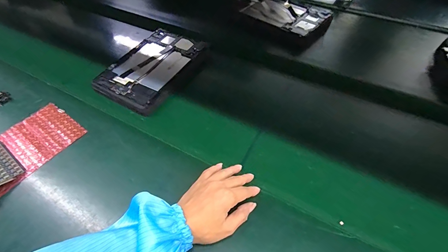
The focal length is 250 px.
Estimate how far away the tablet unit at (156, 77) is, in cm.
55.8
